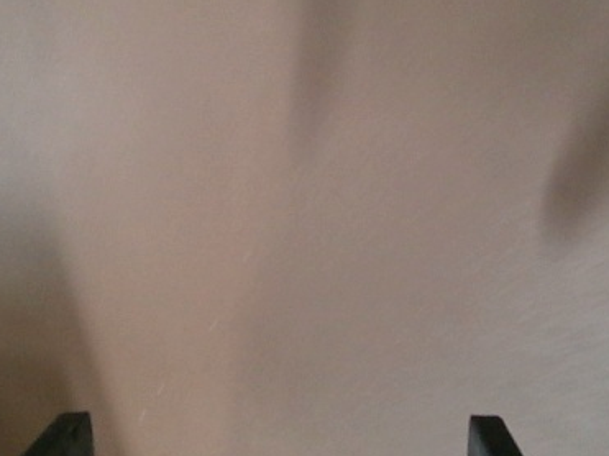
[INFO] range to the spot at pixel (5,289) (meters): 0.350
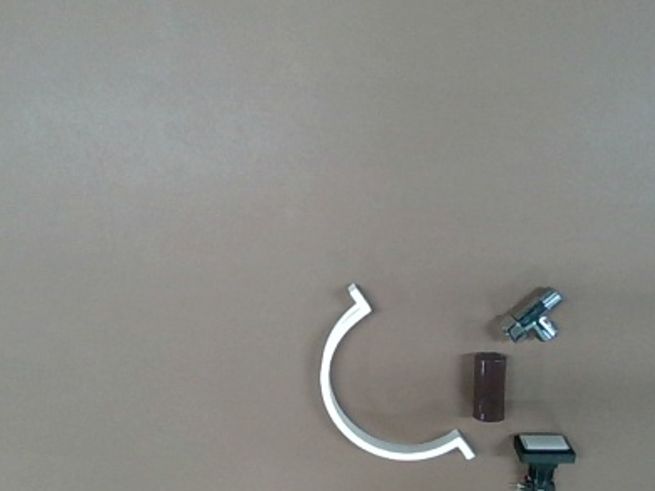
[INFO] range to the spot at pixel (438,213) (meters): 0.608
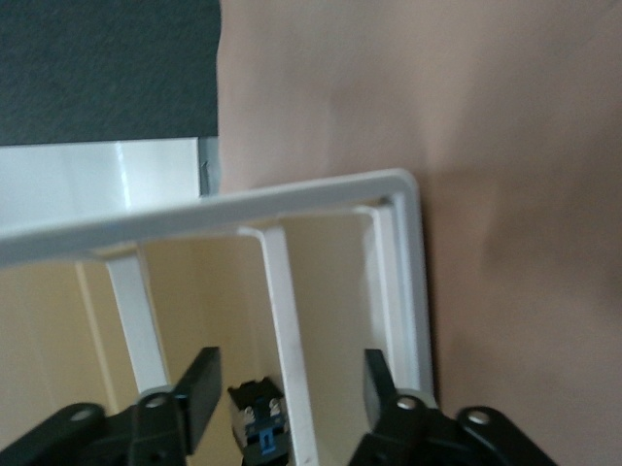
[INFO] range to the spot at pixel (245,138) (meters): 0.495
